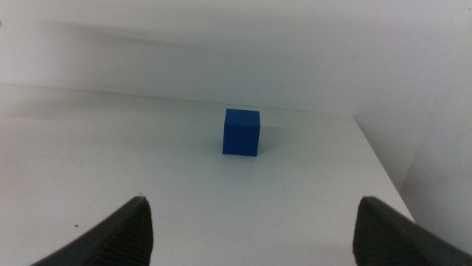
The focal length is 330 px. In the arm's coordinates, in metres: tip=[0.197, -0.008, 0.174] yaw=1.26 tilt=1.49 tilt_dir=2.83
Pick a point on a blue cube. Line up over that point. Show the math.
Blue cube: at (241, 132)
Going straight down, the gripper lands: below the picture
Error right in the picture ≈ 0.009 m
Error up in the picture ≈ 0.332 m
Picture right, in the arm's axes = (cos(yaw), sin(yaw)) = (cos(1.26), sin(1.26)) = (0.306, 0.952)
Picture up, in the arm's axes = (-sin(yaw), cos(yaw)) = (-0.952, 0.306)
Move = error right × picture right + error up × picture up = 0.009 × (0.306, 0.952) + 0.332 × (-0.952, 0.306) = (-0.313, 0.110) m
New position = tip + move = (0.197, -0.008) + (-0.313, 0.110) = (-0.116, 0.102) m
Distance to move = √((-0.313)² + 0.110²) = 0.332 m
Lined up before the move (within 0.02 m)? 0.332 ≥ 0.02, so no
